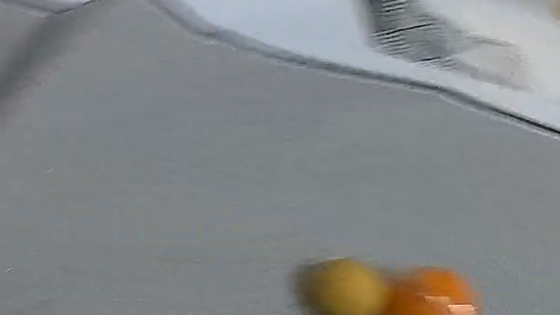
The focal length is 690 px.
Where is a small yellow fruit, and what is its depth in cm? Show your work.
Position in the image: (342, 290)
Edge pixels: (305, 278), (386, 305)
Span in the image = √((386 − 305)² + (305 − 278)²) = 85 px
True span ≈ 3.4 cm
Depth = focal length × true span ÷ span in the image = 690 × 3.4 ÷ 85 = 27.6 cm
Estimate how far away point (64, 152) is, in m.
0.28
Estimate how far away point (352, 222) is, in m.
0.31
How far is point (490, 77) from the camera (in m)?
0.41
